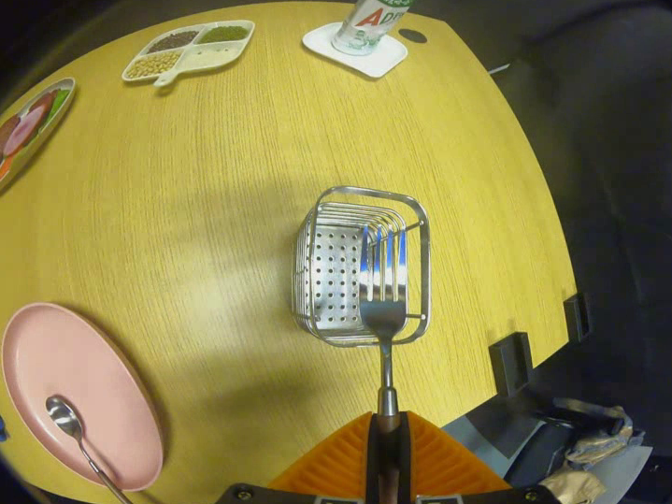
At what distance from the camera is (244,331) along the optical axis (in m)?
0.25

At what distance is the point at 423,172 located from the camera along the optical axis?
348 millimetres

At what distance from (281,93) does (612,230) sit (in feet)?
2.75

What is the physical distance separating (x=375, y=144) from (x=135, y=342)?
33.6 cm

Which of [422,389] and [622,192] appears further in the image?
[622,192]

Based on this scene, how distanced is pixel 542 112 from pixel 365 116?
0.61 m

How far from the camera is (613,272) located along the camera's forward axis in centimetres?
60.8

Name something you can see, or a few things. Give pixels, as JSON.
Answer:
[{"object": "drink bottle", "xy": [378, 9]}, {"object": "patterned plate", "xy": [22, 136]}, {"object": "silver spoon", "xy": [83, 449]}, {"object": "pink plate", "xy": [69, 369]}, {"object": "wire cutlery holder", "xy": [326, 266]}, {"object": "silver fork", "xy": [384, 299]}]

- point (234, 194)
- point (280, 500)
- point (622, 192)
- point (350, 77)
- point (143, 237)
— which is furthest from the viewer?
point (622, 192)

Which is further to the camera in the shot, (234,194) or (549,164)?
(549,164)

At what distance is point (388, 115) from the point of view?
355 millimetres

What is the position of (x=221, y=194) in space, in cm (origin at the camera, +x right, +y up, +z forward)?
(-10.9, 6.5, 27.1)

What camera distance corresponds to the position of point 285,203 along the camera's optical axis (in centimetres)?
28.7

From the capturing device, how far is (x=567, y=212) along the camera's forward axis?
686 millimetres

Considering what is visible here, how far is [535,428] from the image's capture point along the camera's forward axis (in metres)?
0.92

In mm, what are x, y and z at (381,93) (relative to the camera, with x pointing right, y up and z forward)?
(48, 251, 363)

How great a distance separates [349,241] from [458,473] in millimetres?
235

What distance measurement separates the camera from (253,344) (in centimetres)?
24.7
